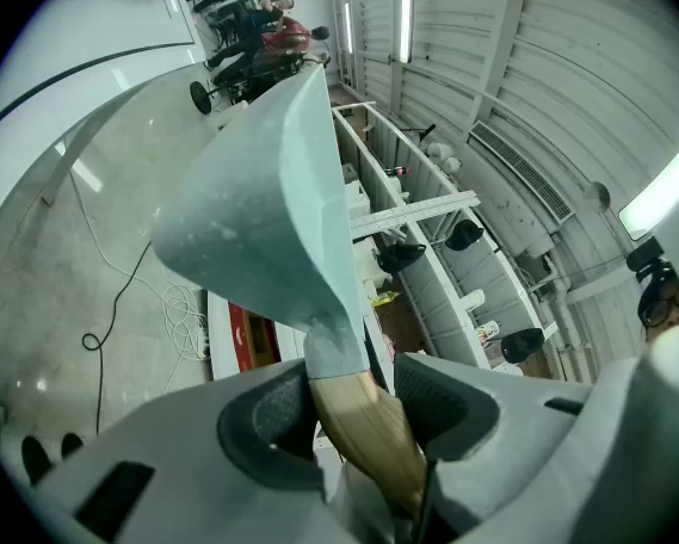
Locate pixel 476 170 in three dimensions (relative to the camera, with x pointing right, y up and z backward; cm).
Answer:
(137.4, 104.8, -138.1)

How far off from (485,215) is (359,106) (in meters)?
2.056

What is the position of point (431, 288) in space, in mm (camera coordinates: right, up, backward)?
(536, -96, -974)

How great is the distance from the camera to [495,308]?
93.7 centimetres

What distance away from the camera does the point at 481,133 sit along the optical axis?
116.7cm

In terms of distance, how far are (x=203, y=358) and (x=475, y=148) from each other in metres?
2.840

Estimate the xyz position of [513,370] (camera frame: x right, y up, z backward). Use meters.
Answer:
(1.022, -0.602, -0.715)

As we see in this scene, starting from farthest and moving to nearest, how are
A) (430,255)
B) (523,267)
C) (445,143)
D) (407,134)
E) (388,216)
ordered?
(445,143) > (407,134) > (523,267) > (388,216) > (430,255)

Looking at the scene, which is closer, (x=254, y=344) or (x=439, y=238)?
(x=254, y=344)

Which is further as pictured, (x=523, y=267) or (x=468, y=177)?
(x=468, y=177)

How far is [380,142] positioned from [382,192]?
116.4cm

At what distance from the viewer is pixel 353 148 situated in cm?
156.2

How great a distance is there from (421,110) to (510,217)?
7.443 ft

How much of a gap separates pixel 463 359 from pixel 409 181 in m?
1.586

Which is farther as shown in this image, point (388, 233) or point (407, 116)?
point (407, 116)

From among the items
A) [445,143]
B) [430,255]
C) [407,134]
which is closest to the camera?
[430,255]

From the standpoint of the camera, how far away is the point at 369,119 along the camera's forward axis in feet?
6.183

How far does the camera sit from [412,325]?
1.364 metres

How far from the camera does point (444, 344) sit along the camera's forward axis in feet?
3.249

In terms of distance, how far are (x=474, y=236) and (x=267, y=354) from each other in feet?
4.663

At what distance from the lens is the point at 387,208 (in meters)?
1.283

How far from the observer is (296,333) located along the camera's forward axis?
906mm

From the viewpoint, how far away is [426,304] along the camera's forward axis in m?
1.119
